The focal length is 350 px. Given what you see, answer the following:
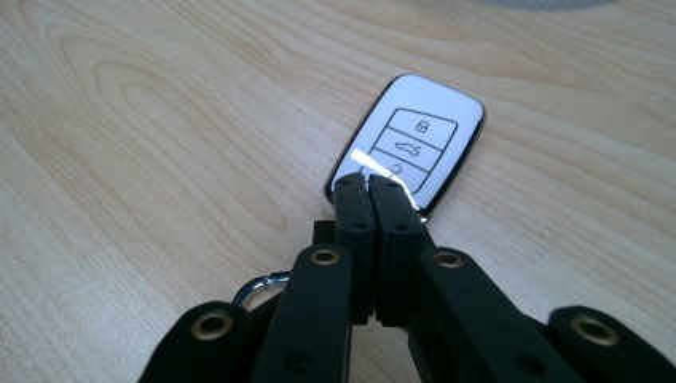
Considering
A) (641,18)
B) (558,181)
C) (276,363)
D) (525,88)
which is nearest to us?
(276,363)

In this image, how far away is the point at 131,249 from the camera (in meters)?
0.120

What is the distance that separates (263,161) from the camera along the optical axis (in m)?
0.136

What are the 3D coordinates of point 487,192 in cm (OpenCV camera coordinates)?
(5.6, 0.0, 12.9)

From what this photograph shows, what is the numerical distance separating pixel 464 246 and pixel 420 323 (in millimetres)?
53

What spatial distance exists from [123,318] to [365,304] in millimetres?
80

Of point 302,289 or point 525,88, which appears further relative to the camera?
point 525,88

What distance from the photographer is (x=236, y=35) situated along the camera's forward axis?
0.170m

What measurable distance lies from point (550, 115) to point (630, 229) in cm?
5.3

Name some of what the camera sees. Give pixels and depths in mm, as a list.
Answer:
- wooden table (144, 120): 146 mm
- car key (418, 144): 128 mm

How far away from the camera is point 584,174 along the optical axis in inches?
5.19

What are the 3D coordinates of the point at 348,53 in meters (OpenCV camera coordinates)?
(0.005, -0.065, 0.164)

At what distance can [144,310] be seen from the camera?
11.0 cm

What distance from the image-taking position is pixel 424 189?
0.400 ft

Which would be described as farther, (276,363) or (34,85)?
(34,85)

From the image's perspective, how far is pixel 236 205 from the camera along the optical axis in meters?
0.127

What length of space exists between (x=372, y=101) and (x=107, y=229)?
113 millimetres

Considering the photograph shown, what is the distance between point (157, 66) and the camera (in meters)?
0.161
